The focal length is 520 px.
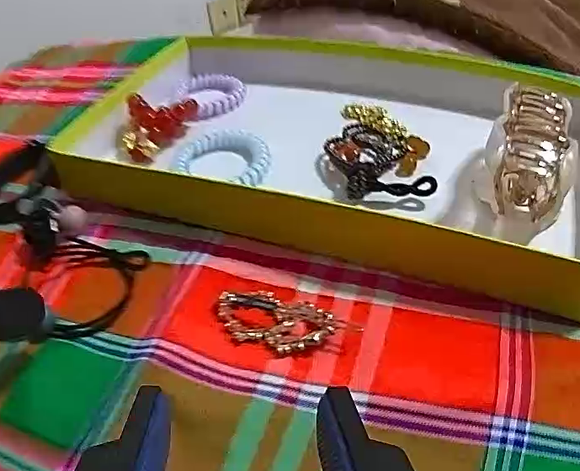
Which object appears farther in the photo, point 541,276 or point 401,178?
point 401,178

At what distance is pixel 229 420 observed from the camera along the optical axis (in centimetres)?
17.1

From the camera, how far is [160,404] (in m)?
0.107

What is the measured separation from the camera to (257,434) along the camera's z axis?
0.167 m

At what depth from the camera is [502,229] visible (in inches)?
8.88

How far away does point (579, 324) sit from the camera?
0.184 metres

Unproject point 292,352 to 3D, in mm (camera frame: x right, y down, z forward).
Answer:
(1, 44, 190)

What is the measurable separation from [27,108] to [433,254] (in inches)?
13.47

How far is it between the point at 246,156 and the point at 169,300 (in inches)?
3.94

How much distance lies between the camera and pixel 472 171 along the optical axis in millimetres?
257

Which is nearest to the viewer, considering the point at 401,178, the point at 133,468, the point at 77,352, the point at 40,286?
the point at 133,468

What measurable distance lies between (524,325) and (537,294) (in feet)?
0.043

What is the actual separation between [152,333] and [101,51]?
13.30 inches

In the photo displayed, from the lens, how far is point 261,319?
20.3 cm

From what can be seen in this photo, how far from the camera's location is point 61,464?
16.0cm

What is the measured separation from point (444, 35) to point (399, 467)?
409 mm

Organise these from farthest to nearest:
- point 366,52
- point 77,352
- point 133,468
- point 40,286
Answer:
point 366,52 > point 40,286 > point 77,352 > point 133,468

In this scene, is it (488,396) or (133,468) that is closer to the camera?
(133,468)

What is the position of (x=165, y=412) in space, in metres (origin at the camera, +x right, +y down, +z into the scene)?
(-0.028, 0.040, 0.109)

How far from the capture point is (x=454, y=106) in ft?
0.993

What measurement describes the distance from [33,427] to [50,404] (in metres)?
0.012

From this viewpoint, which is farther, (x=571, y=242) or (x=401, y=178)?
(x=401, y=178)

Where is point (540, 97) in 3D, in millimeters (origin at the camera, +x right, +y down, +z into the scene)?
(122, -68, 224)
